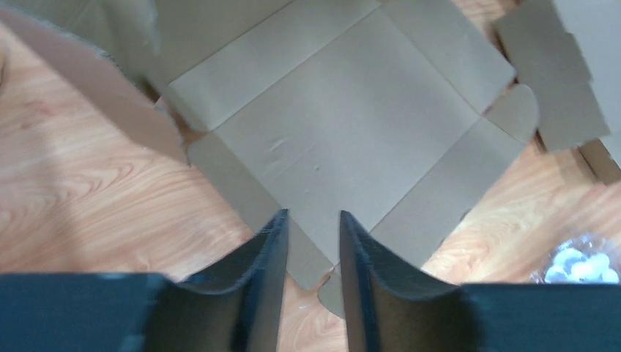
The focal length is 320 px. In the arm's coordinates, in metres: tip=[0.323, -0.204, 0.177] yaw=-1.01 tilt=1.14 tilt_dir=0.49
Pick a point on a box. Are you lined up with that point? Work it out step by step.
Box: at (337, 93)
Where the gripper would land if lowered straight down: (284, 237)
Error right in the picture ≈ 0.052 m
Error up in the picture ≈ 0.156 m
Picture right, in the arm's axes = (cos(yaw), sin(yaw)) = (cos(-1.01), sin(-1.01)) = (0.532, -0.847)
Picture up, in the arm's axes = (-sin(yaw), cos(yaw)) = (0.847, 0.532)
Move = error right * picture right + error up * picture up = 0.052 * (0.532, -0.847) + 0.156 * (0.847, 0.532) = (0.160, 0.039) m
Goal = tip + move = (0.323, -0.204) + (0.160, 0.039) = (0.483, -0.165) m
Length of the move = sqrt(0.160^2 + 0.039^2) = 0.165 m
Lined up (within 0.02 m)? 0.165 >= 0.02, so no
